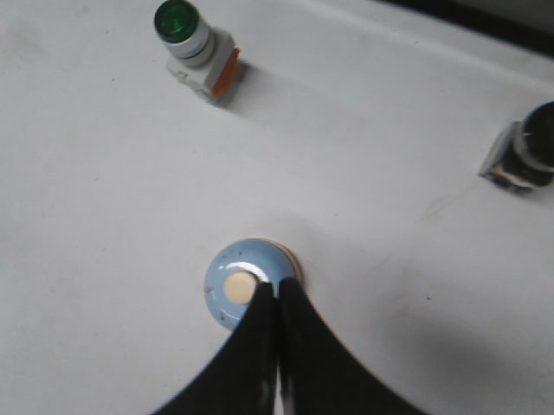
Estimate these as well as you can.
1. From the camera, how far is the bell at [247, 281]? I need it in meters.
0.25 meters
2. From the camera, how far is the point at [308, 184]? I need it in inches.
12 inches
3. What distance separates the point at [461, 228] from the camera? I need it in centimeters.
28 centimeters
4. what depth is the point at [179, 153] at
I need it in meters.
0.31 meters
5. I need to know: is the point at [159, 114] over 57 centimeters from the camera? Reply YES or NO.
NO
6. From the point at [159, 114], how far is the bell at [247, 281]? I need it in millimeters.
147 millimeters
